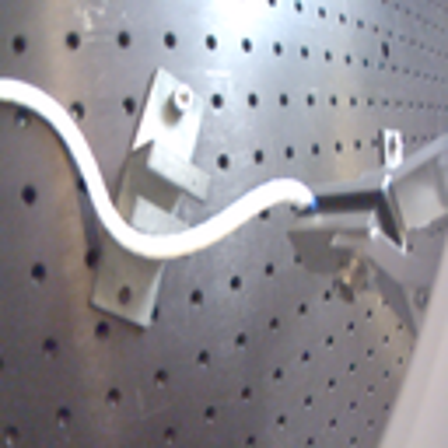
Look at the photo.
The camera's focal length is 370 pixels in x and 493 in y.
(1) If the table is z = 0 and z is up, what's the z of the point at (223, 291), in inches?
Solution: Its height is 0.0 inches.
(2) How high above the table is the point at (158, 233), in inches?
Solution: It's 1.0 inches up.
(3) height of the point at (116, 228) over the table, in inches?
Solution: Its height is 0.6 inches.
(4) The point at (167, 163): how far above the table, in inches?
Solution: It's 1.0 inches up.
